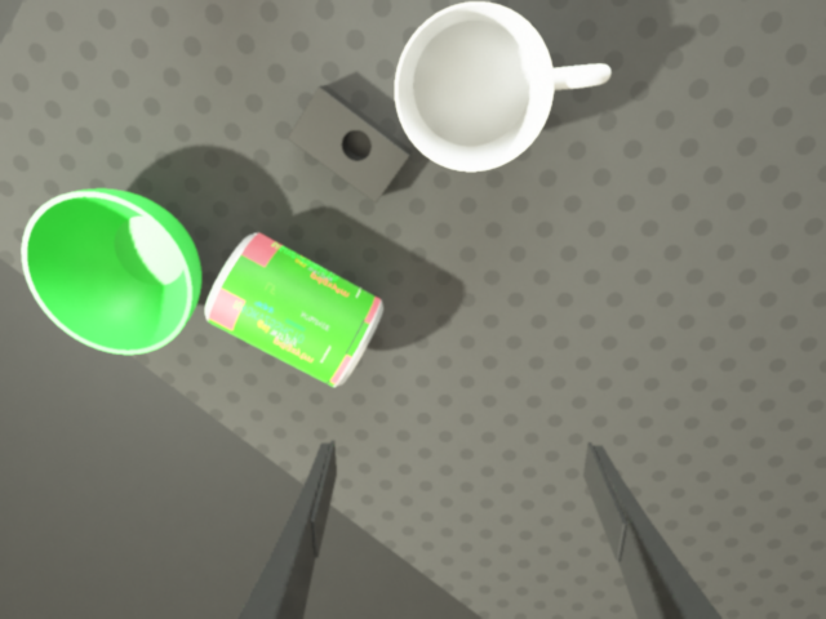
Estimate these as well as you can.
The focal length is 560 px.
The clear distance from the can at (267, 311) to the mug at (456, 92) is 0.12 meters.
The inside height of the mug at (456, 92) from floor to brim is 0.07 meters.
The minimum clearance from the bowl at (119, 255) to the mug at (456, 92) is 0.17 meters.
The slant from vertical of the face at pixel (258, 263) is 35°.
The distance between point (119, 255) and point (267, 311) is 0.16 meters.
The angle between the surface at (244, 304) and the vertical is 82°.
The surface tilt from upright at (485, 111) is 90°.
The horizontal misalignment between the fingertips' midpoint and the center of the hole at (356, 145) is 0.09 meters.
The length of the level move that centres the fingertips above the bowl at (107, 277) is 0.25 meters.
